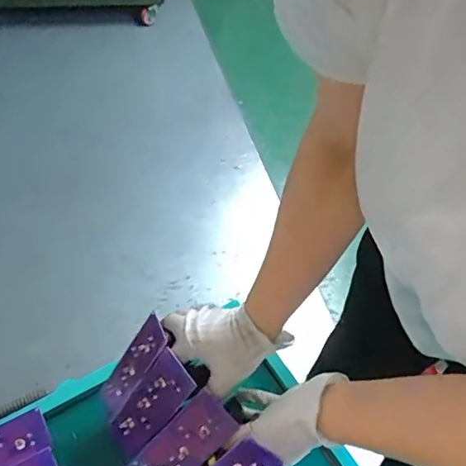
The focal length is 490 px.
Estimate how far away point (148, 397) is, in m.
0.543
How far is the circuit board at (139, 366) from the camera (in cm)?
57.5
